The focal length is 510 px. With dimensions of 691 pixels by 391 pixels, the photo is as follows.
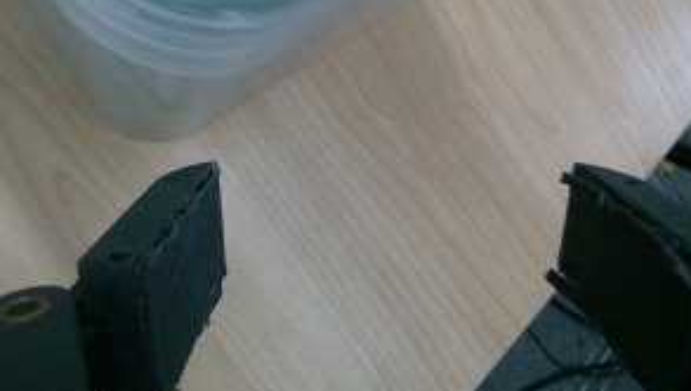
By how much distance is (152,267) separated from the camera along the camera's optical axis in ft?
0.231

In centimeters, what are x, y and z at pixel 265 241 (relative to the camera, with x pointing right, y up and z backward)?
(-3.3, -1.9, -21.1)

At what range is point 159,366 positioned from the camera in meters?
0.073

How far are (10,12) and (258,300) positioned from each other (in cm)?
14.1

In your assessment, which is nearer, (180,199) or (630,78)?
(180,199)

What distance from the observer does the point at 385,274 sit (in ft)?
0.762

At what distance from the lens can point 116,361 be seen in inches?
2.81

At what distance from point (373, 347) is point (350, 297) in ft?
0.078

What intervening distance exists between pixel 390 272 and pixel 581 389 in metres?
1.045

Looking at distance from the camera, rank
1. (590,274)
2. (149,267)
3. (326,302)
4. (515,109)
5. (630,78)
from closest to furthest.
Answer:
(149,267) < (590,274) < (326,302) < (515,109) < (630,78)

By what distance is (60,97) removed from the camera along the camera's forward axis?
18.5cm

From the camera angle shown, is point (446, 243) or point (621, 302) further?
point (446, 243)

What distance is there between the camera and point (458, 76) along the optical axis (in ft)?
0.880

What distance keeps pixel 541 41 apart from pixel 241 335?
0.776 ft

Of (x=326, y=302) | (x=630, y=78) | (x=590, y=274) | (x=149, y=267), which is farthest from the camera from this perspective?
(x=630, y=78)

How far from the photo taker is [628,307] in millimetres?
82

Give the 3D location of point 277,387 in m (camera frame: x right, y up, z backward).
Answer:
(-0.027, -0.075, -0.204)

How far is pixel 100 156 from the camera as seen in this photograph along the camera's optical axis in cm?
18.8

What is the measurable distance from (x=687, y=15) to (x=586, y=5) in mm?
113

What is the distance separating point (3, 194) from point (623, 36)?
360mm

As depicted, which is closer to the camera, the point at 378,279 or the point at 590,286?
the point at 590,286

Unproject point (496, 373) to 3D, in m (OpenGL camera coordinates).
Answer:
(0.291, -0.342, -1.005)

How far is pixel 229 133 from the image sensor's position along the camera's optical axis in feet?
0.693
